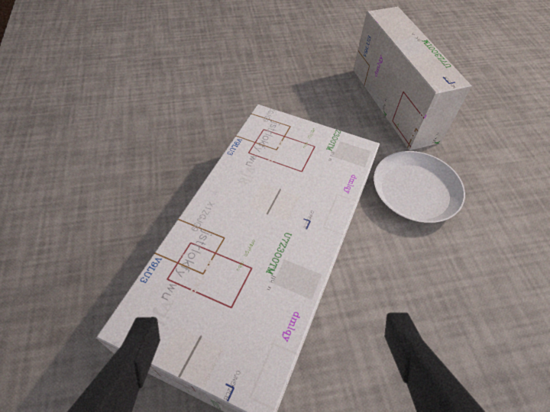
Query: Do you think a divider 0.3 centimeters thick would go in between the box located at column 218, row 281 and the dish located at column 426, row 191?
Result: Yes.
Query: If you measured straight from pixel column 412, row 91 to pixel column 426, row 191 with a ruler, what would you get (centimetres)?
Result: Around 8.6 centimeters.
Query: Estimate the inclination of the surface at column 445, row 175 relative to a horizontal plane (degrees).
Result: Around 44°.
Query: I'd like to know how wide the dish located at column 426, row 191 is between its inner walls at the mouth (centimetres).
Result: Around 7.2 centimeters.
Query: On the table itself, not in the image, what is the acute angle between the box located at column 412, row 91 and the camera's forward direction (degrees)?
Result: Around 21°.
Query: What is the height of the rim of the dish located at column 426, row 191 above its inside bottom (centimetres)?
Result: Around 0.9 centimeters.
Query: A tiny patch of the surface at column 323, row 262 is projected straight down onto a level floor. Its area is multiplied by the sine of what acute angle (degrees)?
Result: Around 90°.
